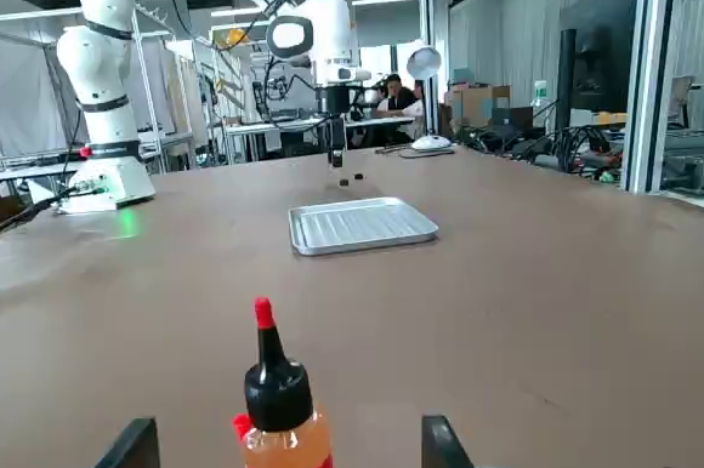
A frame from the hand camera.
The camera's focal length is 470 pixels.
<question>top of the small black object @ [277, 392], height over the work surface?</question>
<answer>12 cm.</answer>
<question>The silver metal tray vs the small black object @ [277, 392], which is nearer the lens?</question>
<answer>The small black object.</answer>
